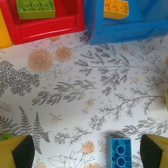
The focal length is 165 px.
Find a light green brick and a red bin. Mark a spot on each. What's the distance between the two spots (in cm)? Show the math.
Light green brick: at (35, 8), depth ≈ 28.4 cm
Red bin: at (44, 31), depth ≈ 26.2 cm
Gap across the image ≈ 5.1 cm
Depth gap = 28.4 - 26.2 = 2.2 cm
Straight-line distance = √(gap across the image² + depth gap²) = √(5.1² + 2.2²) = 5.6 cm
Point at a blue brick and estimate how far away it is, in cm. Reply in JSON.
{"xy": [121, 163], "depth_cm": 23.5}
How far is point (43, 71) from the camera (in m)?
0.278
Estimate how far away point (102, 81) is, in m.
0.289
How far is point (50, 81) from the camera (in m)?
0.274
